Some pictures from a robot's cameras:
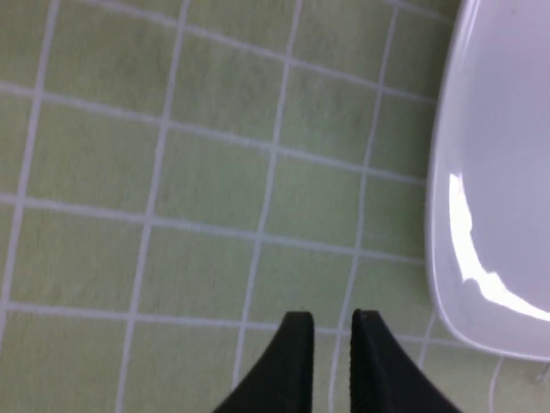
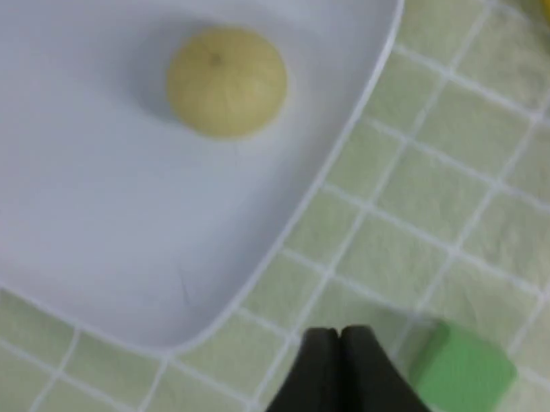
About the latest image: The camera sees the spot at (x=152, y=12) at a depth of 309 mm.
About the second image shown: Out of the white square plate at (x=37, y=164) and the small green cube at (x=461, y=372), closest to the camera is the small green cube.
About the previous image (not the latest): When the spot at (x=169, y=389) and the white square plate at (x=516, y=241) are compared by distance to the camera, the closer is the spot at (x=169, y=389).
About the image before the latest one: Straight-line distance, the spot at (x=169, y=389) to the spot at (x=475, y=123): 192 mm.
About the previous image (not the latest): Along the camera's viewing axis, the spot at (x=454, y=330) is 238 mm out.
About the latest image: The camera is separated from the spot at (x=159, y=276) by 315 mm.
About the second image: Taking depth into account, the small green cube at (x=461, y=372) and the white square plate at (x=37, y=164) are 232 mm apart.
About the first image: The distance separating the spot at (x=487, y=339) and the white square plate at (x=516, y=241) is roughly 55 mm.
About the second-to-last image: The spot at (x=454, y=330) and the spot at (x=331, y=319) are 58 mm apart.
